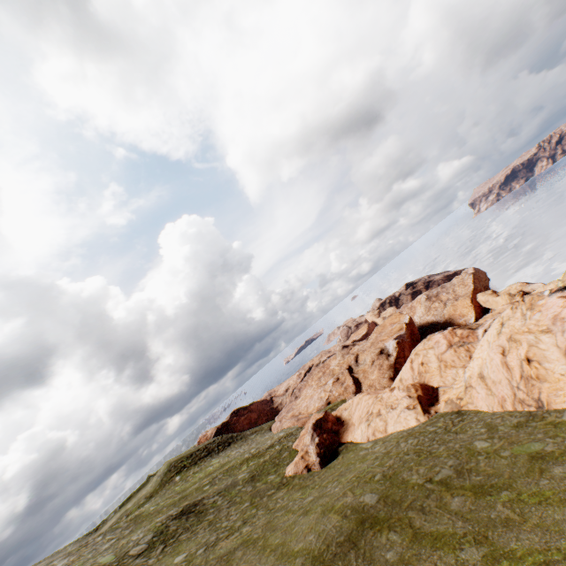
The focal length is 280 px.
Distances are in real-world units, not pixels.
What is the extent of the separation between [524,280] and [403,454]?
65.9 m

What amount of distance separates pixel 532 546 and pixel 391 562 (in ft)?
16.1

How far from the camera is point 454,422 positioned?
20797 mm

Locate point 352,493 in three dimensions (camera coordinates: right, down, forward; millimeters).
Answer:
(4036, 12263, 16453)

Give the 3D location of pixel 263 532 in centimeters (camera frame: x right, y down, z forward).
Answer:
(-123, 1621, 1836)

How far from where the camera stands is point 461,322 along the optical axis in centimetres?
6144

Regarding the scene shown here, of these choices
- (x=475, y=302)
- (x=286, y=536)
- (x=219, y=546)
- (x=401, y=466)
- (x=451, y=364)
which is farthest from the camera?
(x=475, y=302)

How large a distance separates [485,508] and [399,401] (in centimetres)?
1632

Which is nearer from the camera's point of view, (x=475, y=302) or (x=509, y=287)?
(x=509, y=287)

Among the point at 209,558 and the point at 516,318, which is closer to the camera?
the point at 209,558

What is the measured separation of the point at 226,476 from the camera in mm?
37156

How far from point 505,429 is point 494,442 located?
1568mm

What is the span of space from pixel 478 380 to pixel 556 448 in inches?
347

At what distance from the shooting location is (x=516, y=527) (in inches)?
400

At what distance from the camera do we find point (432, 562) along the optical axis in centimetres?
1023

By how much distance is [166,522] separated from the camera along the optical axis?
1027 inches

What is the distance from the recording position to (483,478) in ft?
44.0

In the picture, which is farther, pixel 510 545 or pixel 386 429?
pixel 386 429

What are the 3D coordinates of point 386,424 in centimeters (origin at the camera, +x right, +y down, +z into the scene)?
(1001, 1367, 2725)

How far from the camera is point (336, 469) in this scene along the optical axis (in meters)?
24.1

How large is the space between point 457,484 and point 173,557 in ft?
65.4

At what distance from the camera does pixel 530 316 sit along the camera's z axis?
19.4 meters

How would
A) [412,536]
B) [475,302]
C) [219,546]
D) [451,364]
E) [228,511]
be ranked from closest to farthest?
[412,536] < [219,546] < [228,511] < [451,364] < [475,302]
